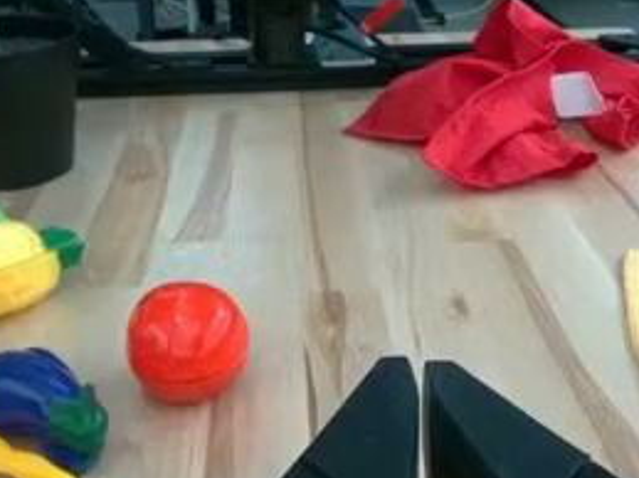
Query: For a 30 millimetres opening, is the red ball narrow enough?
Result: No.
